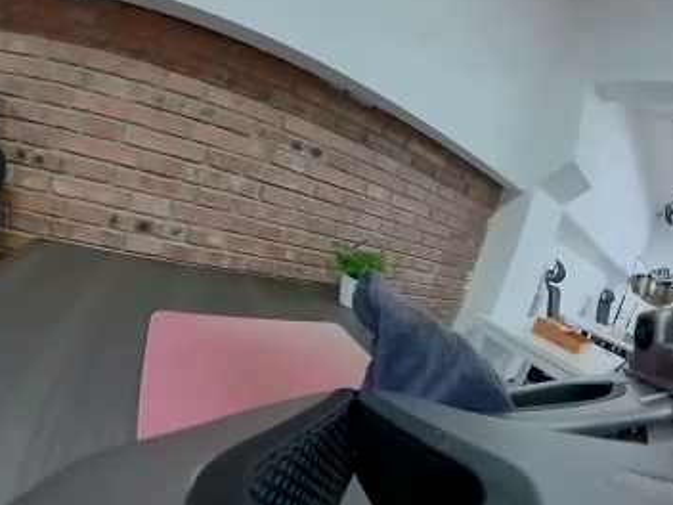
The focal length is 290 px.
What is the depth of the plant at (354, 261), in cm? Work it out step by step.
Actual span: about 16.0 cm
Opposite edges: (335, 261), (385, 261)
Span in pixels = 385 - 335 = 50 px
Depth = focal length * actual span / span in pixels = 290 * 16.0 / 50 = 92.8 cm
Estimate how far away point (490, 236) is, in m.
1.503
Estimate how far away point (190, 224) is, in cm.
79.7
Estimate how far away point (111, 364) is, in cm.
33.2
